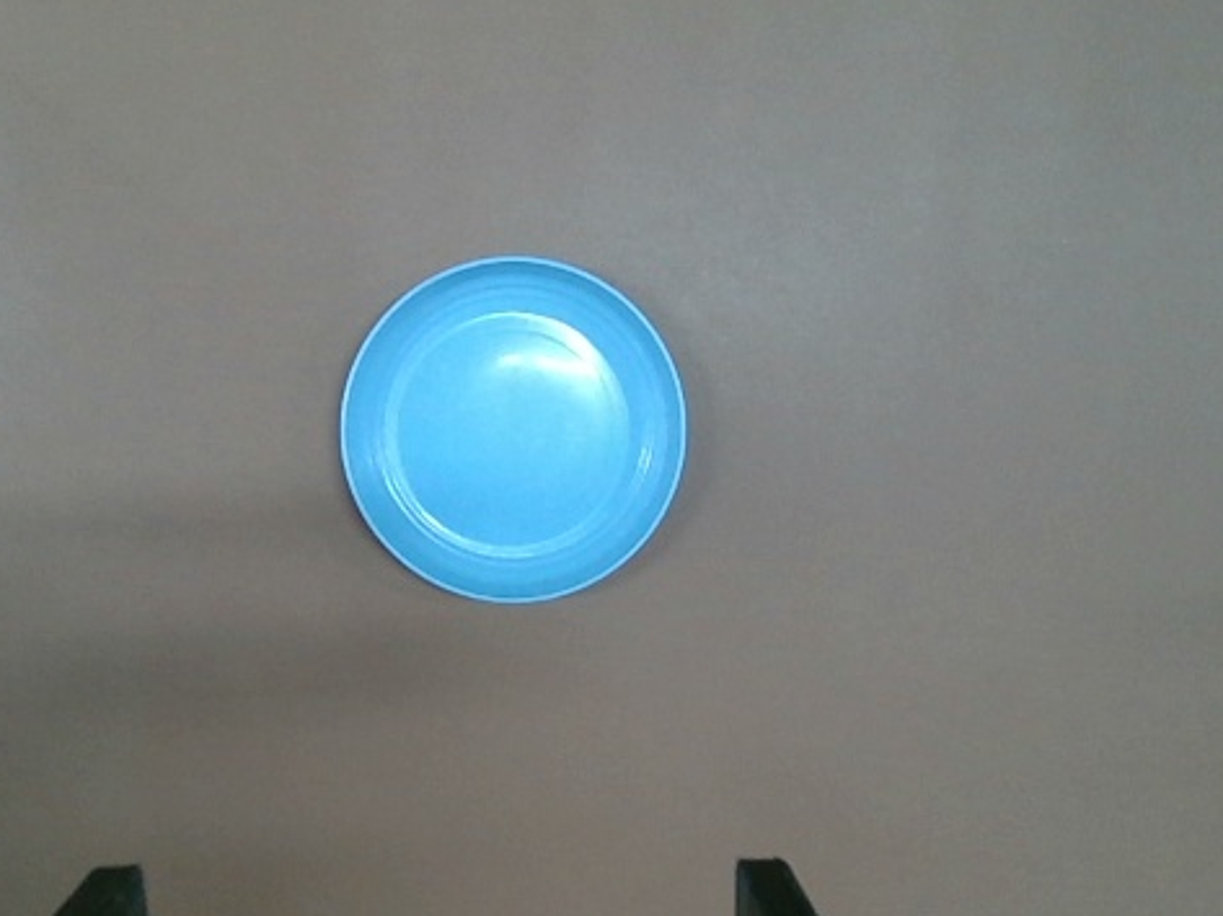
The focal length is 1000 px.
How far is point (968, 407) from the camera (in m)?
0.587
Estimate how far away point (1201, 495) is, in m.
0.590
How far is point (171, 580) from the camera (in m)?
0.610
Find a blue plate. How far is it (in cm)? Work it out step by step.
Position in the image: (513, 397)
Edges: (513, 257), (513, 601)
Apparent span = 601 - 257 = 344 px
Actual span ≈ 19.7 cm
Distance = focal length × actual span / apparent span = 1000 × 19.7 / 344 = 57.3 cm
